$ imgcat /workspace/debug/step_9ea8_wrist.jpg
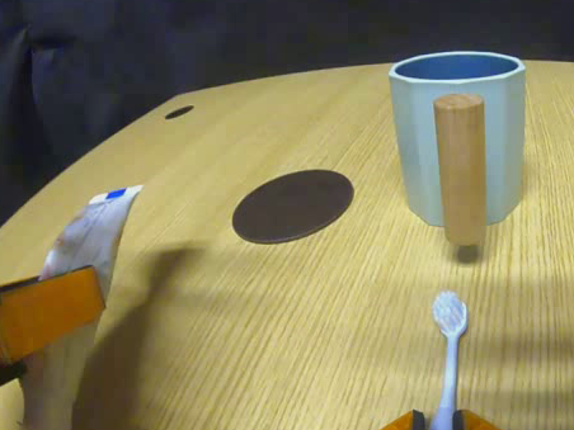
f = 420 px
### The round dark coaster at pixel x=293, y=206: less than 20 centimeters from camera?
no

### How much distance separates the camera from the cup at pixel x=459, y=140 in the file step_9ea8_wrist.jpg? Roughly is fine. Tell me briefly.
Estimated at 15 centimeters.

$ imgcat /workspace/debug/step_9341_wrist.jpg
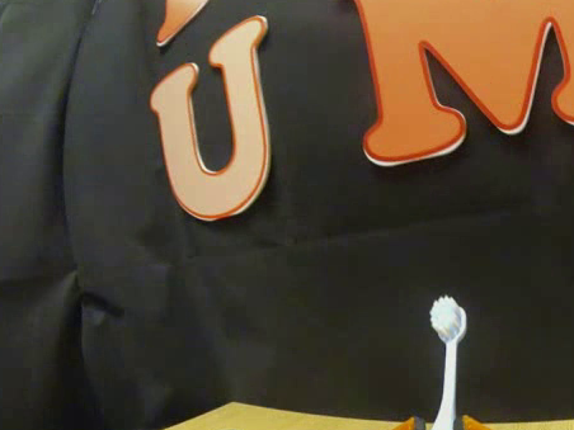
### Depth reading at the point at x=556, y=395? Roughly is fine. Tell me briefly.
Somewhere near 34 centimeters.

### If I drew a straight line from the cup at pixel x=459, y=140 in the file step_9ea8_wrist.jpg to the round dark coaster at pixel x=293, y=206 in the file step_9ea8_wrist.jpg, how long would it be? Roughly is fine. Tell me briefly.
About 16 centimeters, straight-line.

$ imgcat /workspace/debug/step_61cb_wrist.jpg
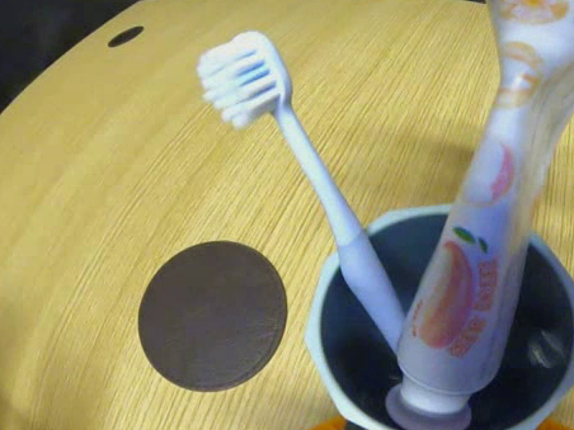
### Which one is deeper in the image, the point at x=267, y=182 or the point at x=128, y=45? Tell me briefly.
It would be the point at x=128, y=45.

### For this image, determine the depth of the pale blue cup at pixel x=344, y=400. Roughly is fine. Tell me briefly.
That's 10 centimeters.

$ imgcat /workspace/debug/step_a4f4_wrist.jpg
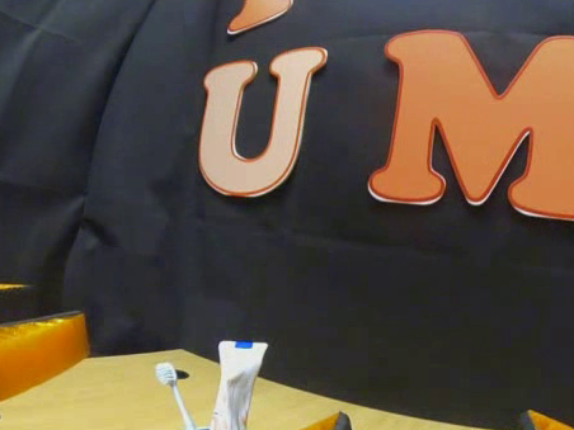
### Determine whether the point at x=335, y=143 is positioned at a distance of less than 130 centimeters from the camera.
yes

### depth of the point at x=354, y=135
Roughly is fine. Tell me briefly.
58 centimeters, roughly.

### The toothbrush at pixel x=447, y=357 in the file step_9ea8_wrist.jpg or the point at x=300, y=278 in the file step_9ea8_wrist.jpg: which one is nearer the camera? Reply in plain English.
Should be the toothbrush at pixel x=447, y=357 in the file step_9ea8_wrist.jpg.

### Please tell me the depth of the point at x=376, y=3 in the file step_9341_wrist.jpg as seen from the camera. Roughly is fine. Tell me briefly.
About 41 centimeters.

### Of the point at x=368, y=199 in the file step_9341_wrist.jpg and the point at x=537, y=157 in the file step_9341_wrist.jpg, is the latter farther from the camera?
no

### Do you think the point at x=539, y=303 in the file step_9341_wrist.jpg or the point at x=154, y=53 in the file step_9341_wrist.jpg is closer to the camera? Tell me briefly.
Should be the point at x=539, y=303 in the file step_9341_wrist.jpg.

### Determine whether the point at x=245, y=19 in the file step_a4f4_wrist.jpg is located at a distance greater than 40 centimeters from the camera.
yes

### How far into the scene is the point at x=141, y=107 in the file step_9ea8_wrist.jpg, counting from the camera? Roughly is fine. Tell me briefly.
I'd estimate 79 centimeters.

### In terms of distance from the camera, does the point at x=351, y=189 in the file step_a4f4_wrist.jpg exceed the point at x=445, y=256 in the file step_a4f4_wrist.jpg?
yes

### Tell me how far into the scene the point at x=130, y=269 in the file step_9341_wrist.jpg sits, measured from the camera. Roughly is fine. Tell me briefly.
Looks like 74 centimeters.

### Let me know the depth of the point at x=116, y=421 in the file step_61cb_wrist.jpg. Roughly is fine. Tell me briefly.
Estimated at 20 centimeters.

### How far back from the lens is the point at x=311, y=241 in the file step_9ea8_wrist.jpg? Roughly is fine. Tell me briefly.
Estimated at 25 centimeters.

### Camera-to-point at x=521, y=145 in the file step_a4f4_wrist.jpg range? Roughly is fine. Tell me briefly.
It's 43 centimeters away.

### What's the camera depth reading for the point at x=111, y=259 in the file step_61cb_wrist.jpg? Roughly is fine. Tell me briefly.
27 centimeters.

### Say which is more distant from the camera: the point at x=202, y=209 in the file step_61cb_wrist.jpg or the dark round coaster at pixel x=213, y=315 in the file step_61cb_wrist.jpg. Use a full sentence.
The point at x=202, y=209 in the file step_61cb_wrist.jpg is the farther one.

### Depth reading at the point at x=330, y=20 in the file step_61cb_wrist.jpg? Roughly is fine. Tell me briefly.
Depth: 38 centimeters.

